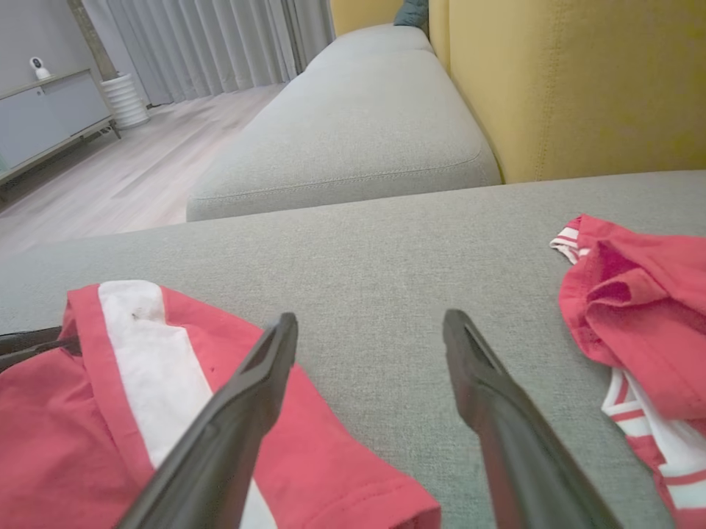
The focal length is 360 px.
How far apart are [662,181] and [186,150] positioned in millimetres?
2364

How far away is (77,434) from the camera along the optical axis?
0.173m

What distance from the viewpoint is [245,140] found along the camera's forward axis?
77.9 centimetres

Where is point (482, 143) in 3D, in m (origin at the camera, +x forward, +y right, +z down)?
(0.618, 0.217, -0.203)

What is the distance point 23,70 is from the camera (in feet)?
8.212

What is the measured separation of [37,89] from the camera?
7.382 feet

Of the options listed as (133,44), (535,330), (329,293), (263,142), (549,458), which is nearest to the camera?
(549,458)

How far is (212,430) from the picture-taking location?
0.219 ft

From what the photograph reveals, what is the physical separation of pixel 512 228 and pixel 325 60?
1555mm

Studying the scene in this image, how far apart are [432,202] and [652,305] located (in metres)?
0.243

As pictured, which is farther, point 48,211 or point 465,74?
point 48,211

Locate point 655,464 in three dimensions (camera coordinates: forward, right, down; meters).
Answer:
(0.144, 0.133, 0.088)

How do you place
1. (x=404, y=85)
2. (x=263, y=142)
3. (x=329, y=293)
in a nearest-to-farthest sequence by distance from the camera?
1. (x=329, y=293)
2. (x=263, y=142)
3. (x=404, y=85)

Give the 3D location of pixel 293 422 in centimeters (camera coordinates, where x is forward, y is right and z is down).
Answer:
(16.0, -2.7, 7.2)

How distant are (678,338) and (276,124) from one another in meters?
0.795

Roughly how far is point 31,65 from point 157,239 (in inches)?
123.99

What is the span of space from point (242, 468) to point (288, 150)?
0.659 m

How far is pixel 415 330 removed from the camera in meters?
0.236

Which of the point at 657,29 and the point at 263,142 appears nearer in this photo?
the point at 657,29

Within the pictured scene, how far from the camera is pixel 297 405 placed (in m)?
0.173

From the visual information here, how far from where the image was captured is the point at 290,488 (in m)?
0.132

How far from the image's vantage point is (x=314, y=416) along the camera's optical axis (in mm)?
168

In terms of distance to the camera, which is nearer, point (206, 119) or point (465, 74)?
point (465, 74)
